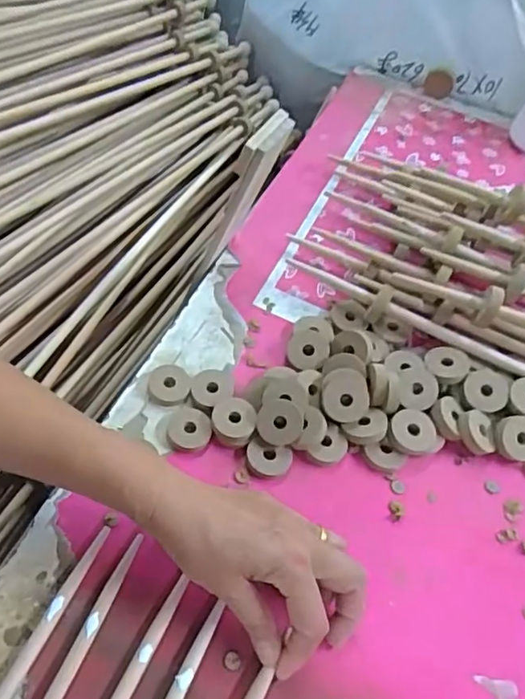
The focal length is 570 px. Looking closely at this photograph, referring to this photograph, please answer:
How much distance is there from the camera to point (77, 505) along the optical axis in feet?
1.290

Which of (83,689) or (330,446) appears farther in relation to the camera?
(330,446)

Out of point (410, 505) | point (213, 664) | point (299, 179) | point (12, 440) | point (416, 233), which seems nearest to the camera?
point (12, 440)

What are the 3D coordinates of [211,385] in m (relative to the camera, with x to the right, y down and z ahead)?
(-0.046, 0.032, 0.462)

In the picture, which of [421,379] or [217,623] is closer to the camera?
[217,623]

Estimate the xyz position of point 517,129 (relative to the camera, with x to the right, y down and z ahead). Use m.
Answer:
(0.273, -0.241, 0.713)

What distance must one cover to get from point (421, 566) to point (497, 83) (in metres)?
0.564

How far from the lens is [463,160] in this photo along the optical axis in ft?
2.269

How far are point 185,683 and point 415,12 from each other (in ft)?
2.357

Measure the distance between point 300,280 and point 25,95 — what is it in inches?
15.33

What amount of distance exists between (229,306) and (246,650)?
286 mm

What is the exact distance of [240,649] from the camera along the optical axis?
364 millimetres

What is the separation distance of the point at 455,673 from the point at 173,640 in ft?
0.612

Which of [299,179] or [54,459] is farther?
[299,179]

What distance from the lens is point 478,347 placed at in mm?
516

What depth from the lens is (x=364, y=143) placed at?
679mm

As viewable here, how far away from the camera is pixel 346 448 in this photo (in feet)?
1.506

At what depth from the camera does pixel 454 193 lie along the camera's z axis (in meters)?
0.557

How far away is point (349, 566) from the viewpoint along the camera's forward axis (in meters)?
0.369

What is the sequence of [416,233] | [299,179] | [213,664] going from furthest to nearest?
[299,179] → [416,233] → [213,664]

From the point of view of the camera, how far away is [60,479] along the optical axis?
335mm

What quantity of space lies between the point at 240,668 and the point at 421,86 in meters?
0.675

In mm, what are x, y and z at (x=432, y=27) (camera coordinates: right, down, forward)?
(179, -358, 709)
